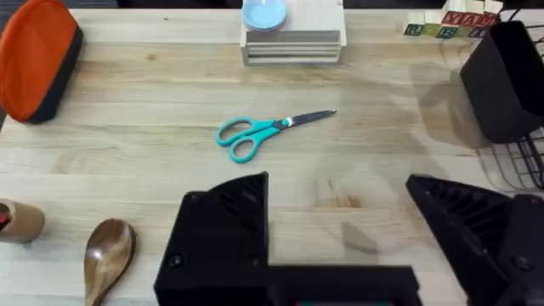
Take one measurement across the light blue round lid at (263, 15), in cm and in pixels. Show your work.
Real size ≈ 7.7 cm
Edge pixels: (241, 15), (286, 15)
Size in pixels = 286 − 241 = 45 px
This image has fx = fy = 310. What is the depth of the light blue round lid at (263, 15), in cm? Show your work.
Depth = focal length × real size / size in pixels = 310 × 7.7 / 45 = 53.0 cm
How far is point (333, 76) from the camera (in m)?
0.571
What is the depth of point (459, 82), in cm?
55.7
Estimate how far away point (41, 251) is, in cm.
47.2
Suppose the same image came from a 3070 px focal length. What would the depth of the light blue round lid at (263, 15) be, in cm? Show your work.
Depth = focal length × real size / size in pixels = 3070 × 7.7 / 45 = 525.3 cm
